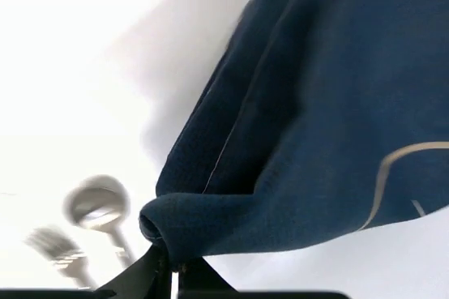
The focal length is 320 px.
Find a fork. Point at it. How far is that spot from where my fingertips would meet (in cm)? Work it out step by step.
Where the fingertips would meet: at (176, 232), depth ≈ 14.9 cm
Fork: at (68, 258), depth ≈ 29.1 cm
Forward = object depth - fingertip depth = 29.1 - 14.9 = 14.2 cm
Right of the fingertips ≈ -10.5 cm
Down from the fingertips ≈ 4.0 cm
Total distance = √(forward² + right² + down²) = √(14.2² + (-10.5)² + 4.0²) = 18.1 cm
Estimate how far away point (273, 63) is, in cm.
19.0
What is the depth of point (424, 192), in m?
0.220
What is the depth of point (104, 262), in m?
0.295
